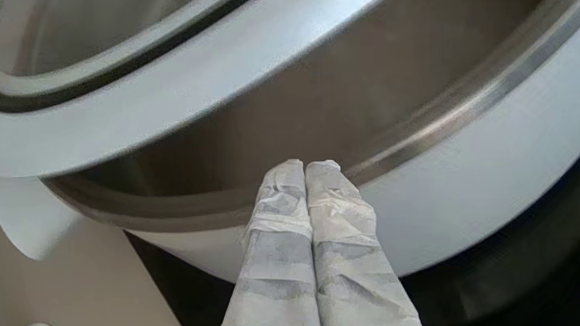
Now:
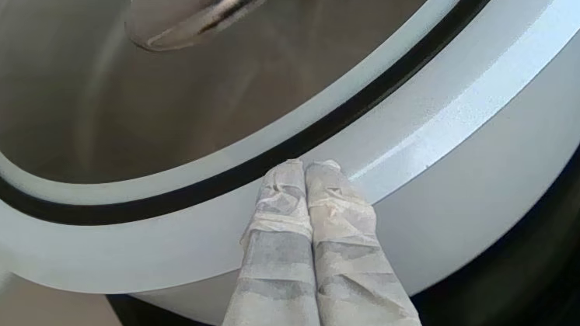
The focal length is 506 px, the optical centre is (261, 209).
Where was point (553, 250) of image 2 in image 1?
[568, 229]
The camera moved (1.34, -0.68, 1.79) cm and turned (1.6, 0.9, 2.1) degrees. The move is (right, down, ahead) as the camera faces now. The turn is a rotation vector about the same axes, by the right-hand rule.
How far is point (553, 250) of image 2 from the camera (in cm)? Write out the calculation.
In image 1: (568, 229)
Lens distortion: small
Without the rotation = (568, 229) rotated by (-1.6, -0.9, -2.1) degrees = (558, 232)
Disparity in y = 232 - 250 = -18 px
Pixels from centre = 232 - 209 = 23 px
Depth = (focal length * move down - pixels from centre * move ahead) / disparity = (506 * (-0.68) - 23 * 1.79) / (-18) = (-344.08 - 41.17) / (-18) = -385.25 / (-18) = 21.4 cm
